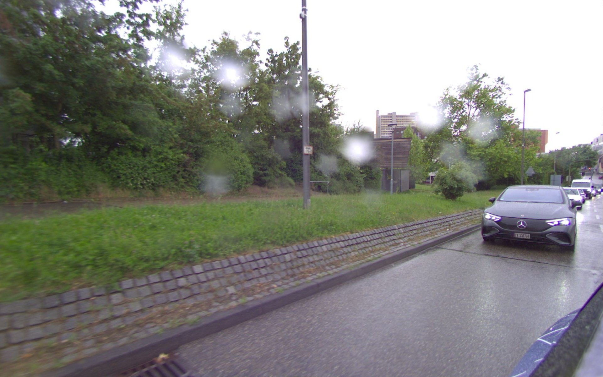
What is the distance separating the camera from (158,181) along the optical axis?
36.6ft

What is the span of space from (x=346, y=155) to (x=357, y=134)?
8.51 meters

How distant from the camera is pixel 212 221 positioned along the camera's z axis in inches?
203

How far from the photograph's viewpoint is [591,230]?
10308 mm

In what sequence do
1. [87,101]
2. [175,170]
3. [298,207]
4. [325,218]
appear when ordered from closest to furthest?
[325,218] → [298,207] → [87,101] → [175,170]

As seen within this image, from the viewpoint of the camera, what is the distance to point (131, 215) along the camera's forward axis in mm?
4801

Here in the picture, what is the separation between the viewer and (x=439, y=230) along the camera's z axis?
8973 mm

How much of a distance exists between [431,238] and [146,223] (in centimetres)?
645

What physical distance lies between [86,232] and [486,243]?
8.58 meters

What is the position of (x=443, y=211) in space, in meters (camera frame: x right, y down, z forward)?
(4.95, 0.86, 10.59)

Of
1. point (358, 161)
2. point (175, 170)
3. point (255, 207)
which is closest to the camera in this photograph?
point (255, 207)

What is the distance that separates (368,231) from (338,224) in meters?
0.77

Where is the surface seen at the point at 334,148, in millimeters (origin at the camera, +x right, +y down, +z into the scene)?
(3188, -3017, 27111)

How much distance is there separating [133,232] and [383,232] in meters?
5.11

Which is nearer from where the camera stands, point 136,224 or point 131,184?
point 136,224

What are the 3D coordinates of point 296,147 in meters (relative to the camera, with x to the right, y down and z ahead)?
(-0.09, -2.76, 23.74)

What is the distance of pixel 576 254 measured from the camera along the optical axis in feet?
22.2

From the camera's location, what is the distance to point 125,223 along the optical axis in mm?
4368

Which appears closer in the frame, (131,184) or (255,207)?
(255,207)

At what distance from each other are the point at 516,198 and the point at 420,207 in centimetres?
264

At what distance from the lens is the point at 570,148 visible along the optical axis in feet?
212

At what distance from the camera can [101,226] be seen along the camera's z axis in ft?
14.0

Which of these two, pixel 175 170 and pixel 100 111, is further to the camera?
pixel 175 170
